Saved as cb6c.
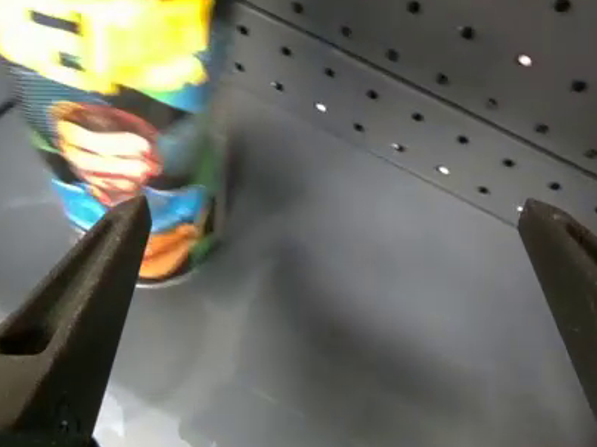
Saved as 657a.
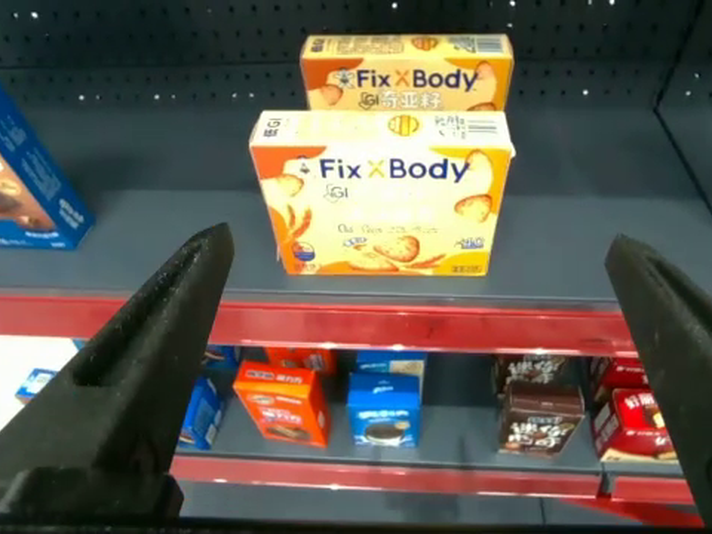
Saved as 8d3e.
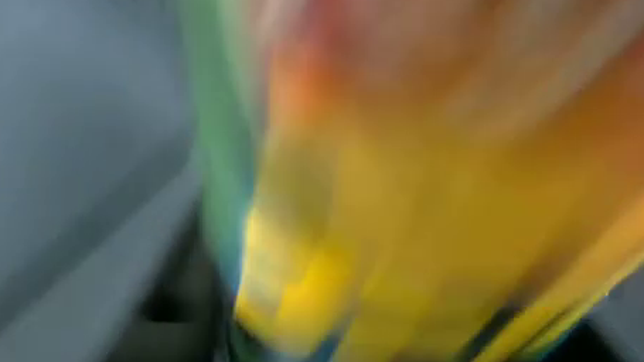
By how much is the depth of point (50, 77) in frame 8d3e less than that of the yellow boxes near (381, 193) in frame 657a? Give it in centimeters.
13.4 cm

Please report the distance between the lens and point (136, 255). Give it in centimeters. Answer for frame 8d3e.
about 17.7 cm

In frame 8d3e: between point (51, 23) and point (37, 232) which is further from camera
point (51, 23)

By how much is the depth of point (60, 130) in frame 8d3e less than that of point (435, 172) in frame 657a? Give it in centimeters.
13.2 cm

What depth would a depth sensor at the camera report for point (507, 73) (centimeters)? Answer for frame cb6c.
about 21.4 cm

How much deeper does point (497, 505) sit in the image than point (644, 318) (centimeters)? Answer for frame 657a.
about 93.1 cm

